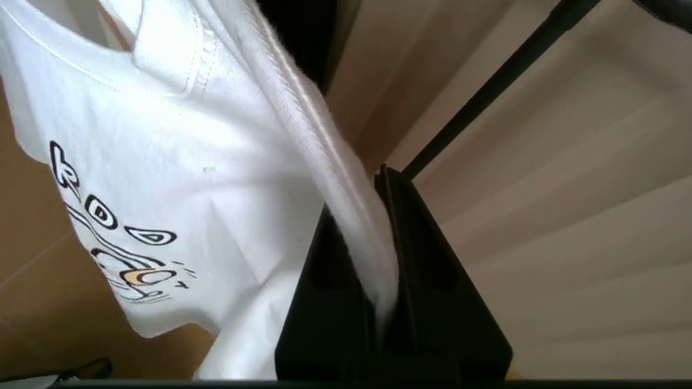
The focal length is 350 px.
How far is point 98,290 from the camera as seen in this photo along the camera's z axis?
1.060 metres

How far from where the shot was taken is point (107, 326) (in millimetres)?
1022

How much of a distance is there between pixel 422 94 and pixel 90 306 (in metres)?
1.116

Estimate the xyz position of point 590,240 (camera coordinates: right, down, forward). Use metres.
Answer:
(0.511, 0.092, 0.704)

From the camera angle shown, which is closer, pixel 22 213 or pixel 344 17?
pixel 344 17

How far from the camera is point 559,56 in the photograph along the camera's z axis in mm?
510

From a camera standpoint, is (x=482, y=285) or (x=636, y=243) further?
(x=482, y=285)

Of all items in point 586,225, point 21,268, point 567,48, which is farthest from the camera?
point 21,268

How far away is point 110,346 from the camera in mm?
1002

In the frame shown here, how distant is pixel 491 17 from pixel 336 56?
30.9 cm

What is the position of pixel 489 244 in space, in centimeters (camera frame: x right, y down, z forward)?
(38.2, 12.8, 90.0)

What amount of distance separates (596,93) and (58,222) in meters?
1.435

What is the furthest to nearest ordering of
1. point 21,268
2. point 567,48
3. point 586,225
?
point 21,268
point 586,225
point 567,48

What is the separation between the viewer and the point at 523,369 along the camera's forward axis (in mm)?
1252

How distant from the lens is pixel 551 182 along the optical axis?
663 mm

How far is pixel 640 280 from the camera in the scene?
2.278 ft

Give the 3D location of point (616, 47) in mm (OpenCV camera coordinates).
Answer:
(372, -202, 461)

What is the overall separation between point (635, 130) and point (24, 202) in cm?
156.2

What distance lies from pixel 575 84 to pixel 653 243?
350 mm

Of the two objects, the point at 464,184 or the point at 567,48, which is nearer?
the point at 567,48

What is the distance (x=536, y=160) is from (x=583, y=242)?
0.226 meters

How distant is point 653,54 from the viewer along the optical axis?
444mm

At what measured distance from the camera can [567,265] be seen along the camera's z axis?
2.585 ft
